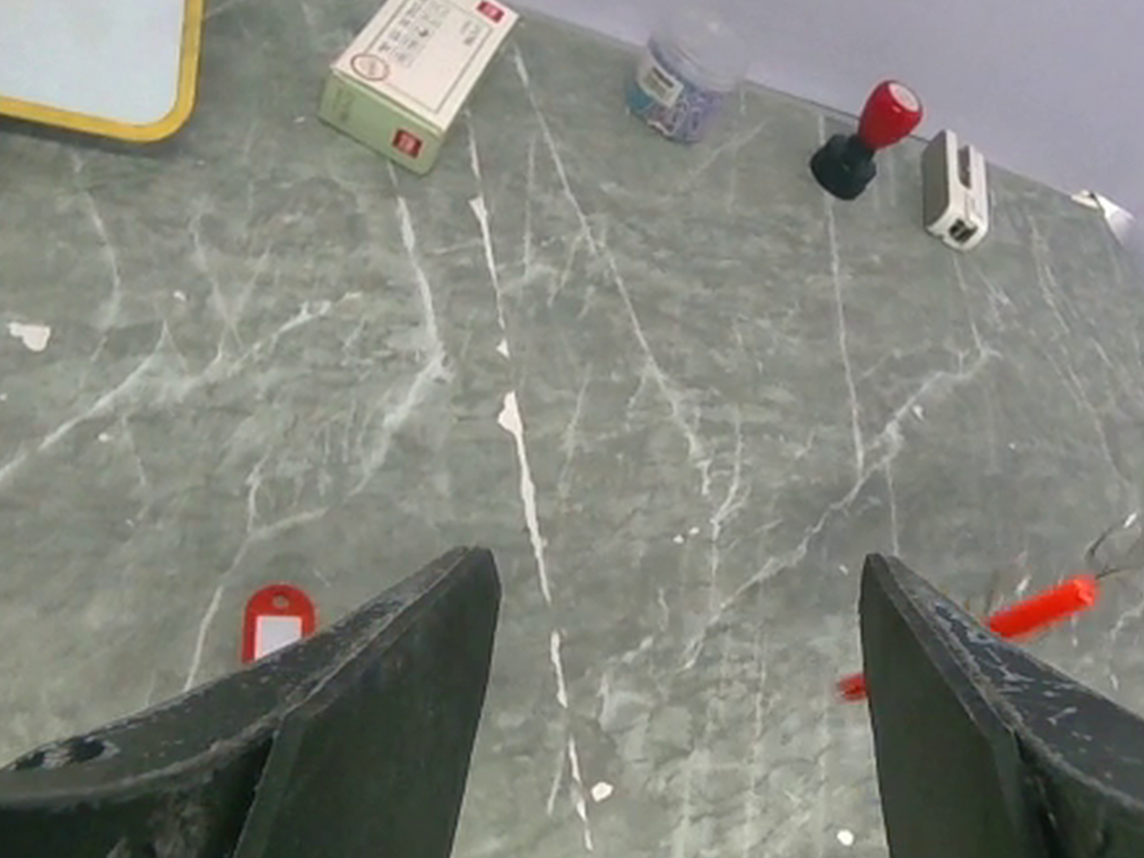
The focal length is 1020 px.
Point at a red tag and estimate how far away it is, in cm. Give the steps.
Position in the image: (279, 612)
Opposite edges: (245, 624), (315, 624)
Apparent size = 315 - 245 = 70 px
Actual size ≈ 2.2 cm
Depth = focal length · actual size / apparent size = 1020 · 2.2 / 70 = 32.1 cm
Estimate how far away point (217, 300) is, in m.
0.399
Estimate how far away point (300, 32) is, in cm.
49.8
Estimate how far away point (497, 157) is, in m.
0.526
